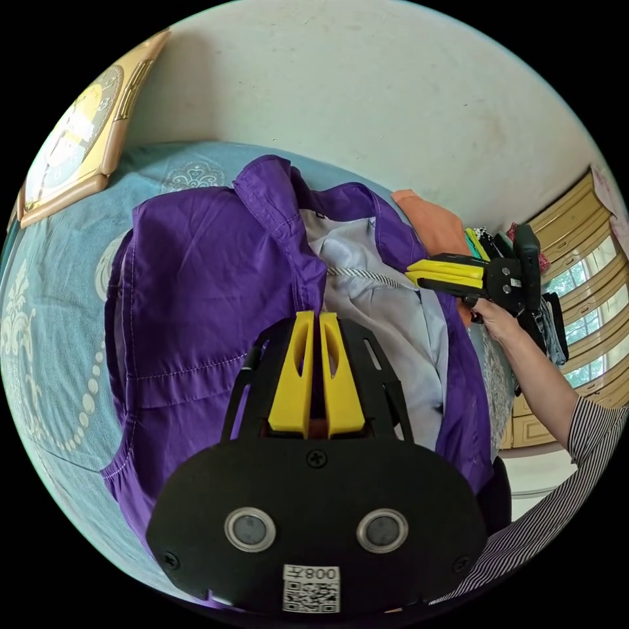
Is it pixel column 283, row 339 or pixel column 439, row 244 that's closer to the camera?

Pixel column 283, row 339

what is the distance from camera to pixel column 417, row 206 minus the distance to pixel column 168, row 415
A rough figure will do.

29 centimeters

Which sits in front relative to the camera, pixel column 279, row 352 or pixel column 294, row 158?

Pixel column 279, row 352

Give me the range from the camera to pixel column 418, row 230. A rough figure will do.

39 centimeters

